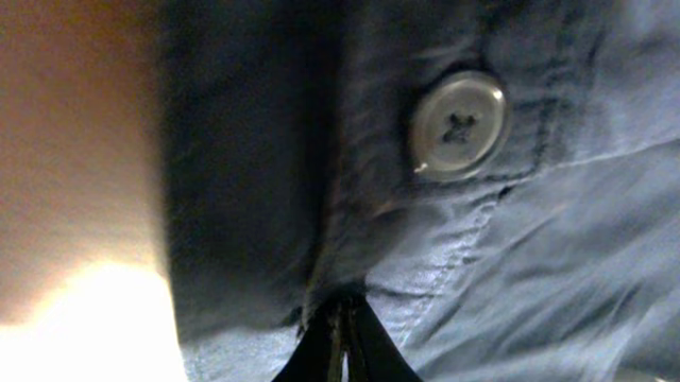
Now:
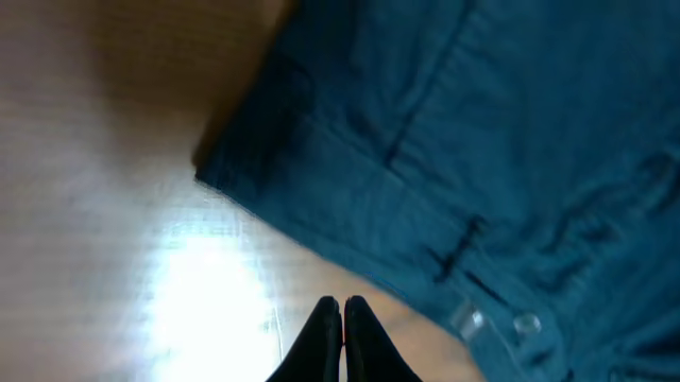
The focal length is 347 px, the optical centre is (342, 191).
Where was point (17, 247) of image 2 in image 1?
out of view
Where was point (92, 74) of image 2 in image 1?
out of view
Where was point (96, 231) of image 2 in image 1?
out of view
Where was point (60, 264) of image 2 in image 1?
out of view
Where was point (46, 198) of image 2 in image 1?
out of view
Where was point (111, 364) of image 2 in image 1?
out of view
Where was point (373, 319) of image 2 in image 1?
on the gripper
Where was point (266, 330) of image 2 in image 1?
out of view
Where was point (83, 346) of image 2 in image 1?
out of view
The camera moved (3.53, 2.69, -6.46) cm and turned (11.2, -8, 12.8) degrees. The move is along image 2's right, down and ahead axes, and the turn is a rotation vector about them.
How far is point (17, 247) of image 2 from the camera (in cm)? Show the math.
Same point in image 1: out of view, so can't triangulate
Estimated depth ~ 11.1 cm
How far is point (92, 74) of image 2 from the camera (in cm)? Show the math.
Same point in image 1: out of view, so can't triangulate
Estimated depth ~ 10.4 cm
